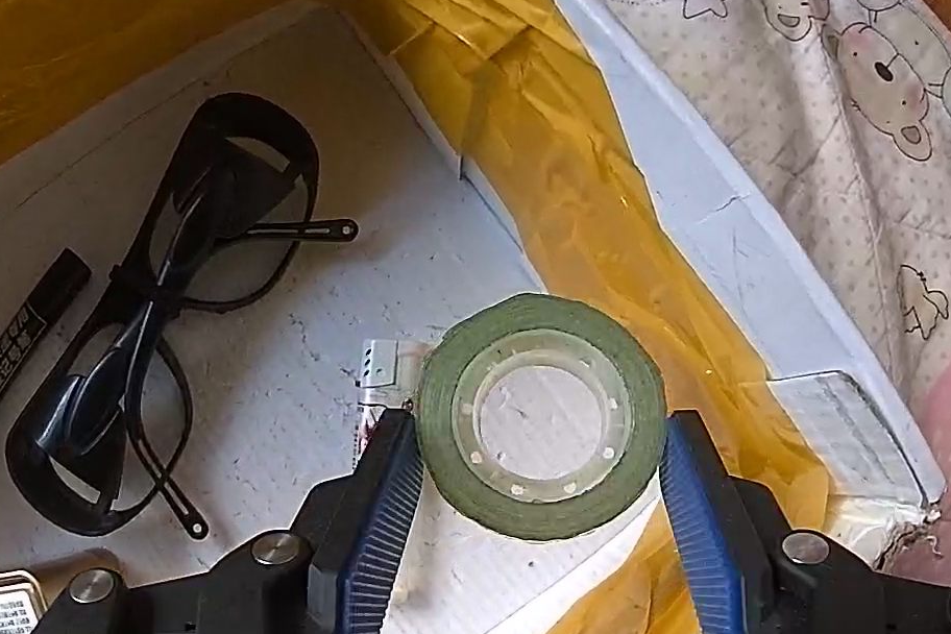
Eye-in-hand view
### Find the true width of the green tape roll near (526, 332). No need to be exact. Don't use digits.
Five centimetres

### Let me know the depth of the marker near (62, 284). No need to be exact. Don't use digits.
Seventeen centimetres

